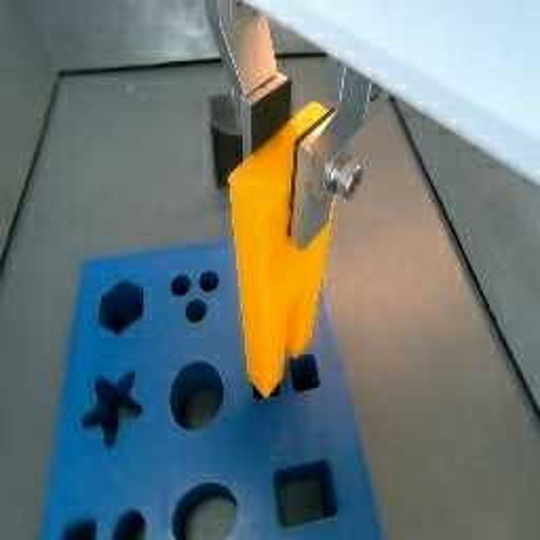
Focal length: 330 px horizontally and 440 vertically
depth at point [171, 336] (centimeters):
29
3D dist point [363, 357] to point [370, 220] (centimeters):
15
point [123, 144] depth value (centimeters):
48
